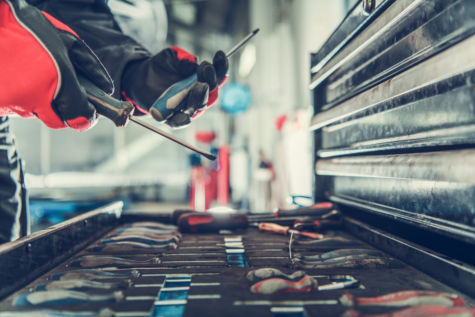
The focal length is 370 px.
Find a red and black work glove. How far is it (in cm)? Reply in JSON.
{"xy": [169, 74], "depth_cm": 60.5}
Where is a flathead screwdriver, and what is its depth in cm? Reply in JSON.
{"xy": [126, 113], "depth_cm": 45.3}
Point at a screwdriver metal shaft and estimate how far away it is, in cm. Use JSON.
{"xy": [174, 138], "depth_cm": 50.1}
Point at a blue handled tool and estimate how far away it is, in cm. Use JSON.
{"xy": [183, 88], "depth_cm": 57.4}
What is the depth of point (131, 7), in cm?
88.8
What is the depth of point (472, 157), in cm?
36.6
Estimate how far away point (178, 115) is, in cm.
58.8
